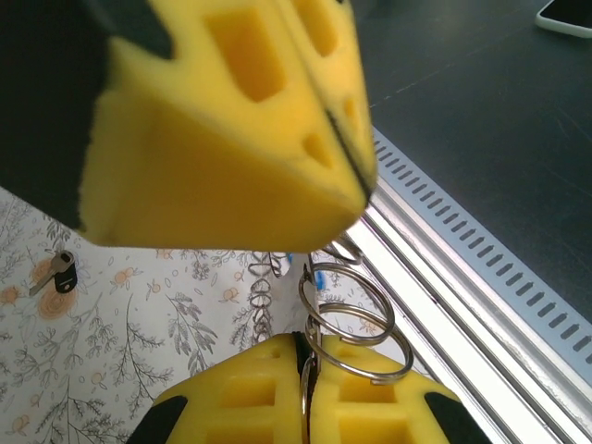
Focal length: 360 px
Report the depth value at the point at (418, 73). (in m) Somewhere near 0.456 m.
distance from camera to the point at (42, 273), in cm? Maybe 37.3 cm.
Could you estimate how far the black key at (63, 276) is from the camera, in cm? I'd estimate 36.6 cm.
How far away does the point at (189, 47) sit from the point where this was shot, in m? About 0.035 m.
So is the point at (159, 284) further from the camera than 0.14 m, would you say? Yep
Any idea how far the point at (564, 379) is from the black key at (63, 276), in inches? Around 18.1 in.
